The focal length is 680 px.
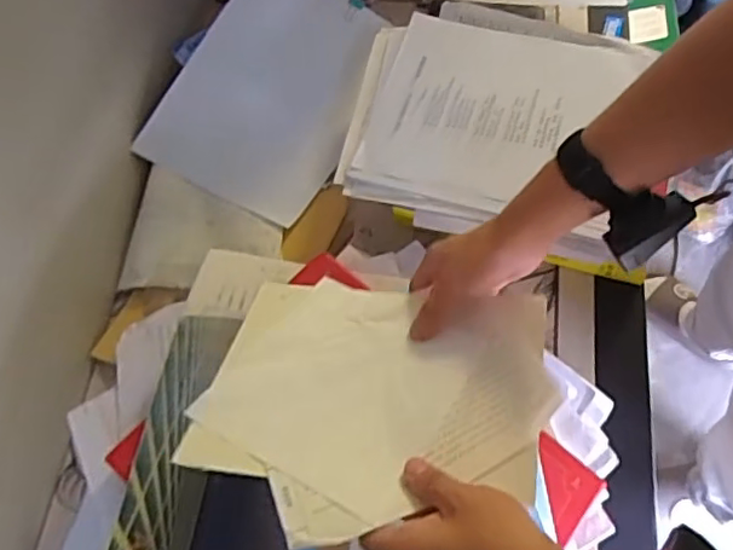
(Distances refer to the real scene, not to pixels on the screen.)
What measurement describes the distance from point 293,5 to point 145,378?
447mm

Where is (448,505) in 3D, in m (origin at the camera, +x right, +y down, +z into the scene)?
(0.055, 0.146, 0.461)

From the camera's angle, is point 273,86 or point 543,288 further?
point 273,86

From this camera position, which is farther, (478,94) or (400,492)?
(478,94)

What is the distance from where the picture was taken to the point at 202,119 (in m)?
0.833

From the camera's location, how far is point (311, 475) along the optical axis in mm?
508

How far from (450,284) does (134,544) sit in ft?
1.020

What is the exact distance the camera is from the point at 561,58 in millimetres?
710

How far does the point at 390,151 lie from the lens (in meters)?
0.714

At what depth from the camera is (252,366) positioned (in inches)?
22.71

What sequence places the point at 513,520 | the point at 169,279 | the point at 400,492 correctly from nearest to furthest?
the point at 513,520
the point at 400,492
the point at 169,279

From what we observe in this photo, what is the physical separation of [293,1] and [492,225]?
1.495 ft

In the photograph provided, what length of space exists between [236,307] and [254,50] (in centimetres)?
31.6

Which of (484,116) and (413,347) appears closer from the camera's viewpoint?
(413,347)

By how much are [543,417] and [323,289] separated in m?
0.228

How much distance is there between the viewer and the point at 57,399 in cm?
77.1

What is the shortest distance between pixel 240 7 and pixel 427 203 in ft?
1.104

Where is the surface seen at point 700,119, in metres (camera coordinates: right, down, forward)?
(0.227, -0.104, 0.424)

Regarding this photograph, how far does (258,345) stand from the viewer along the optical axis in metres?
0.591

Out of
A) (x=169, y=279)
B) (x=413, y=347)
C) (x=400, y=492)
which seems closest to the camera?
(x=400, y=492)

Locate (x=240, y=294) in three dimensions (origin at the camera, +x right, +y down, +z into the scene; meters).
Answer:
(-0.121, 0.016, 0.728)

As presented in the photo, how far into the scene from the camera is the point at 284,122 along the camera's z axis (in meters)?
0.866

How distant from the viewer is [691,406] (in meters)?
1.411
